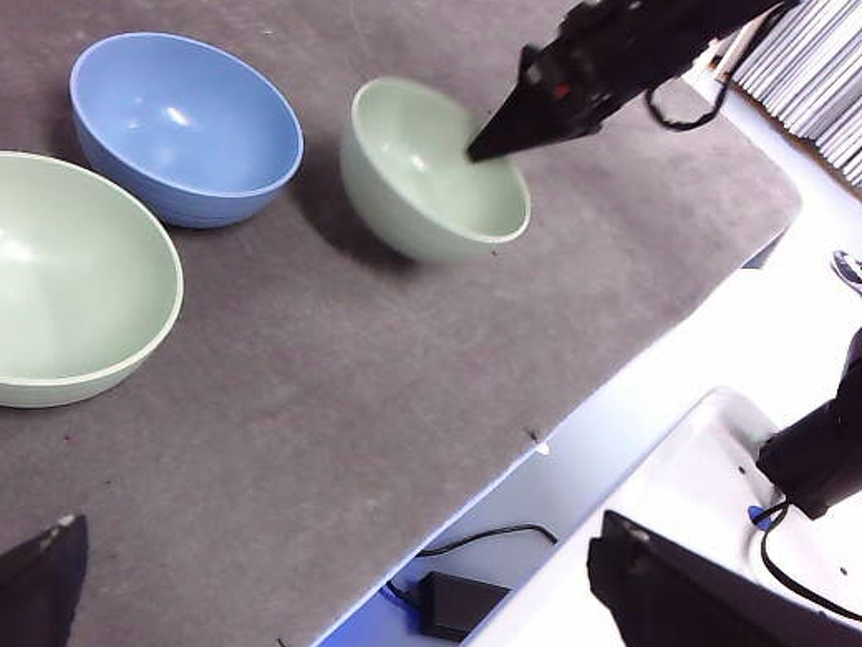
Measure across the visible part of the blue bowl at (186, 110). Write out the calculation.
True span: about 13.7 cm
Opposite edges: (84, 51), (275, 195)
Apparent span = sqrt((275 - 84)^2 + (195 - 51)^2) = 239 px
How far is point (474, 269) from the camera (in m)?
0.56
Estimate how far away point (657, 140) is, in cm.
80.4
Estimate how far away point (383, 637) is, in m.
1.25
